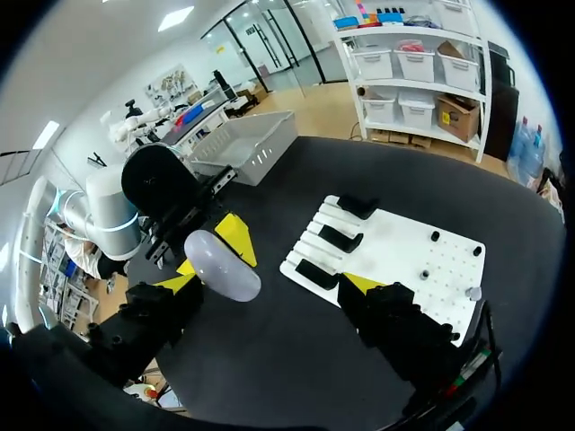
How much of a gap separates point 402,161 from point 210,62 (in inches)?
205.94

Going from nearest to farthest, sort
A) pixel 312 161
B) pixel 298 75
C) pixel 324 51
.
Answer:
pixel 312 161 → pixel 324 51 → pixel 298 75

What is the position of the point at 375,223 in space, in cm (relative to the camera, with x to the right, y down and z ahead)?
(14.9, 2.1, 25.8)

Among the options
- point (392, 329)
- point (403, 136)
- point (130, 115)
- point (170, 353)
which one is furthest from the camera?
point (130, 115)

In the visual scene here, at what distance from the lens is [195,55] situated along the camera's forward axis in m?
3.156

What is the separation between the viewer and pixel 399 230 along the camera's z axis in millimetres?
232

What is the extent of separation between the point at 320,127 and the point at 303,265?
2.064 meters

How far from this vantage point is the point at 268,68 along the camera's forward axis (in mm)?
3373

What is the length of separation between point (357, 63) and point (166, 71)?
4171mm

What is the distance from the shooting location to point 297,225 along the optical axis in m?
0.328

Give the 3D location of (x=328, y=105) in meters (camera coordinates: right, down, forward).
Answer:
(0.721, -1.449, 2.295)

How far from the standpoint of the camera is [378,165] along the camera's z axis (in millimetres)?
329

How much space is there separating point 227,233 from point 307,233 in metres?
0.187

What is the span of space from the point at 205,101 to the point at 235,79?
1.085 m

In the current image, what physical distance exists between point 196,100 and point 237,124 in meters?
4.247

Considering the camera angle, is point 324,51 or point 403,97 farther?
point 324,51

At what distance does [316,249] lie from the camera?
276 mm

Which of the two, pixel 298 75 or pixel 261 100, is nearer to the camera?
pixel 298 75

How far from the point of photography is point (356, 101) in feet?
4.271

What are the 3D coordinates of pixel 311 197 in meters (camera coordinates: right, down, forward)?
(0.066, -0.024, 0.356)

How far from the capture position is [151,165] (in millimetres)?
148

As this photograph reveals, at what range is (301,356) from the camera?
0.622ft

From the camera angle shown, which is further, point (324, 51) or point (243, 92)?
point (243, 92)
